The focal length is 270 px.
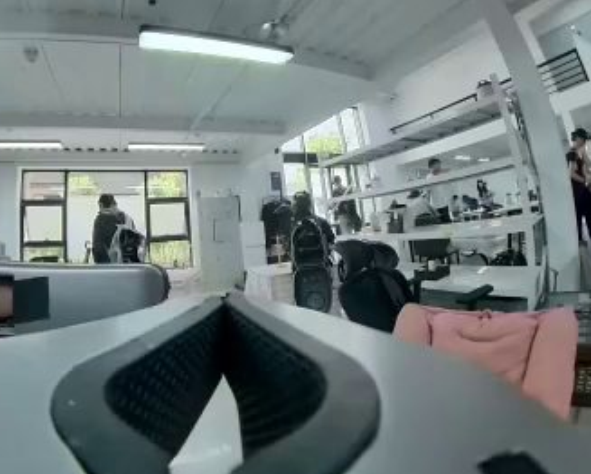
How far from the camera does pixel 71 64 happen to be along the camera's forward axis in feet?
5.464

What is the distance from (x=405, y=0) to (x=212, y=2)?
165.4 cm

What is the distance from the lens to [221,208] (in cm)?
549.5

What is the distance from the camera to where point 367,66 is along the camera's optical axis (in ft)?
9.277

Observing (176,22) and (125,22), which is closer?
(125,22)

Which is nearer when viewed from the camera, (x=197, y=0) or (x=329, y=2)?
(x=197, y=0)

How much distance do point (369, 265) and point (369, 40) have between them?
7.329 feet

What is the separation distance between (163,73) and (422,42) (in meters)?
2.727

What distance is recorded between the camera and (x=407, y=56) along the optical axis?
2439 mm

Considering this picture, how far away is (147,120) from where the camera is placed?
317.1 cm

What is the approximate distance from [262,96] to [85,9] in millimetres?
2395

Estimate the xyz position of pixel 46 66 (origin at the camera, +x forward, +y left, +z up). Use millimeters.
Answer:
(1558, 2361, 1529)

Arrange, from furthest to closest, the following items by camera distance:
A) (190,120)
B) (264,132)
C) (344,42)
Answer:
1. (264,132)
2. (190,120)
3. (344,42)

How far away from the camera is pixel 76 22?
1.130 m

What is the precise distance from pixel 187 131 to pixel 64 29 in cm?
243.2

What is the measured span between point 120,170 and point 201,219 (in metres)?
2.002

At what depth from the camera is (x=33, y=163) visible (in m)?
3.680

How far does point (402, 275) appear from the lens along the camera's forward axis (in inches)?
60.12

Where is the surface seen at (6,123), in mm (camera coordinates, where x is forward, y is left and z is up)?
(2070, 3690, 1237)

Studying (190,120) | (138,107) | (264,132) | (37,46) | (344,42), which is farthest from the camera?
(264,132)

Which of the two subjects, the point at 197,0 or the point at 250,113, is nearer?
the point at 197,0

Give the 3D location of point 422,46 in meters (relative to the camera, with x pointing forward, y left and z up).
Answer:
(2.273, -1.377, 1.796)

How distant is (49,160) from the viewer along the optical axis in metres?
3.847
